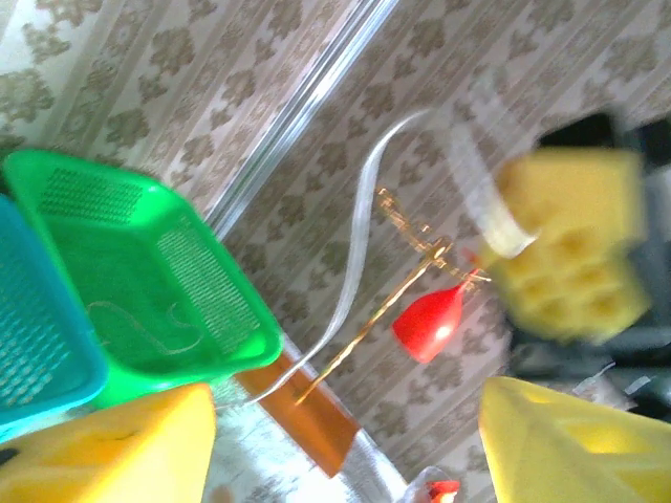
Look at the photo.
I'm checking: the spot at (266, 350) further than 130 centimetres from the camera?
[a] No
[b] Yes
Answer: a
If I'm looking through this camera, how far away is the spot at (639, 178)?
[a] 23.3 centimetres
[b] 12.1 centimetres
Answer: b
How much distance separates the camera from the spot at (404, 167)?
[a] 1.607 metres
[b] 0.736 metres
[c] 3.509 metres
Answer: b
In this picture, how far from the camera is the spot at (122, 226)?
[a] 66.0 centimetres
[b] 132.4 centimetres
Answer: a
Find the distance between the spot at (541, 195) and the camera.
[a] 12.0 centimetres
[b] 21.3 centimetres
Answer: a
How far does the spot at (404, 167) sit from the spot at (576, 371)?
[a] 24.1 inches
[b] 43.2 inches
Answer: a
